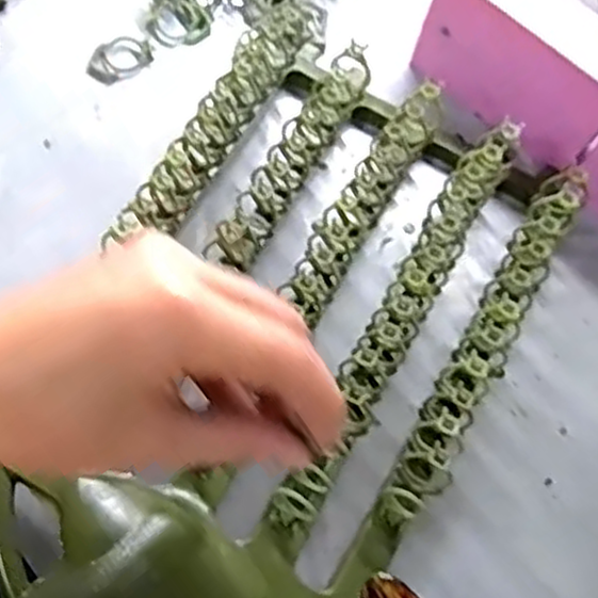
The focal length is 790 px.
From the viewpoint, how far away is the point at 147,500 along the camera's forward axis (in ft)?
1.05

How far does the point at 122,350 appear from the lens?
22.8cm

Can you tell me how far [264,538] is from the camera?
330 mm

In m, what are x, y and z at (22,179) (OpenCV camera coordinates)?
(-0.151, -0.064, 0.424)

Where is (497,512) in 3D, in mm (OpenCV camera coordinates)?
(95, 105, 386)

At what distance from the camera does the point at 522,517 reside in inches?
15.30

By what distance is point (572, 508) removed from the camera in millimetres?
395

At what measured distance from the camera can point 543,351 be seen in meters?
0.42

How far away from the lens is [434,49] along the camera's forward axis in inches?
18.22

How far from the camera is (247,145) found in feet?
1.45

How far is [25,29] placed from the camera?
460 mm

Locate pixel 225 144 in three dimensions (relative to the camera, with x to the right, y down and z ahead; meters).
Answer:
(-0.040, -0.077, 0.417)
